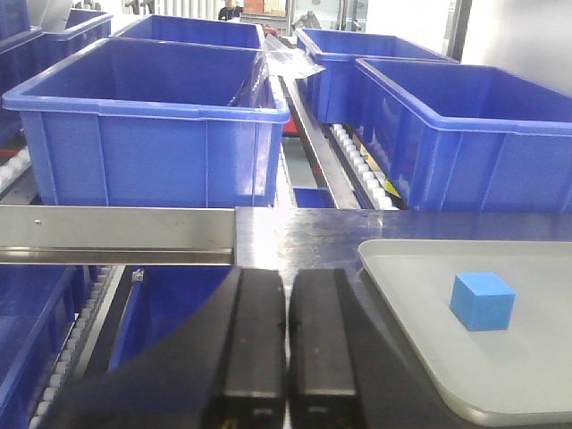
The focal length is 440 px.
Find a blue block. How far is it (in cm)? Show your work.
Pixel: (481, 299)
Opposite edges: (483, 272), (483, 330)
Apparent size = 330 - 272 = 58 px
True size: about 5.0 cm
Depth = focal length * true size / apparent size = 440 * 5.0 / 58 = 37.9 cm
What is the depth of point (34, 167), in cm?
57.9
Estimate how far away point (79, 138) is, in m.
0.56
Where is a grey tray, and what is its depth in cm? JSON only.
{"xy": [507, 377], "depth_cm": 32.0}
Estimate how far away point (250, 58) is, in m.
0.97
